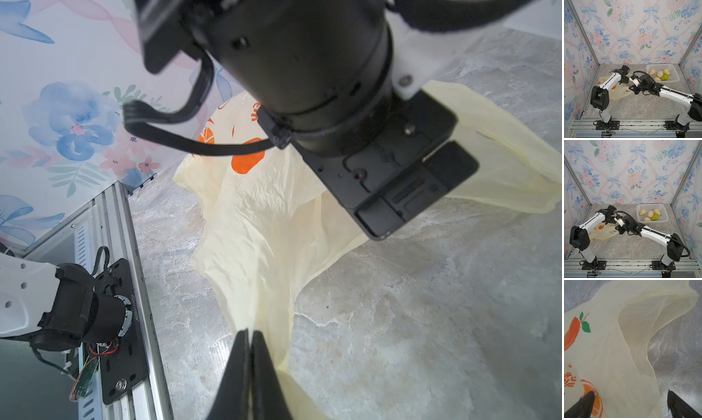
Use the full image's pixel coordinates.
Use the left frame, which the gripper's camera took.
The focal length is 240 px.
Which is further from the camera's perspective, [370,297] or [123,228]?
[123,228]

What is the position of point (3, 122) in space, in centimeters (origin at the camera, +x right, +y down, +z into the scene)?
(-46.5, -13.8, 34.1)

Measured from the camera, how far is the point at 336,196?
0.141 metres

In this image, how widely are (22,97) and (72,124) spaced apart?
7.2 centimetres

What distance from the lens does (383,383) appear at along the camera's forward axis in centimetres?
25.4

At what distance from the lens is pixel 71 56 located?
34.1cm

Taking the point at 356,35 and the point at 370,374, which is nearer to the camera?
the point at 356,35

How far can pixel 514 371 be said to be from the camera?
23.9 centimetres

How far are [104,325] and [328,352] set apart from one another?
30.4 centimetres

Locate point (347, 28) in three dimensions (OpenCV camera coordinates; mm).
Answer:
(19, -50, 72)

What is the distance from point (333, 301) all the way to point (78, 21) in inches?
20.67

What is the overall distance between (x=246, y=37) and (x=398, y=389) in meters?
0.307

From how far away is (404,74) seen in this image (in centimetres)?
12.4

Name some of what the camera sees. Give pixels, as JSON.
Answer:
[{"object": "bag", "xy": [260, 235]}]

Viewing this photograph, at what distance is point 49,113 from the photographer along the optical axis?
14.52 inches

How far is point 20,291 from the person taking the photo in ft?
0.698

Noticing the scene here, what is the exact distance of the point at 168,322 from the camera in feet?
1.107
